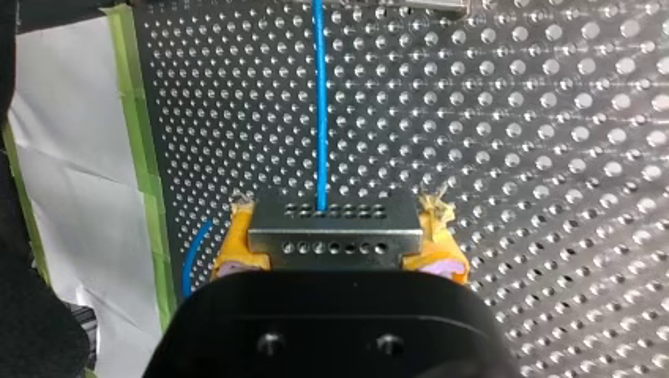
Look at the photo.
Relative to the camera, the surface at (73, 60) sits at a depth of 0.625 m.
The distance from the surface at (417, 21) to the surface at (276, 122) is 0.164 m.
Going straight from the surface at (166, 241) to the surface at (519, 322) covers 0.442 m.
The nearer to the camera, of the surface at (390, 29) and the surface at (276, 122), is the surface at (390, 29).
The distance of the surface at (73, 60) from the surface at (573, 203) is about 0.618 m.
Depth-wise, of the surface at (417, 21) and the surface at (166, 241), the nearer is the surface at (417, 21).
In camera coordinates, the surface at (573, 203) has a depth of 0.309 m.
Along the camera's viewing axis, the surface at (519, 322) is 0.353 m out.
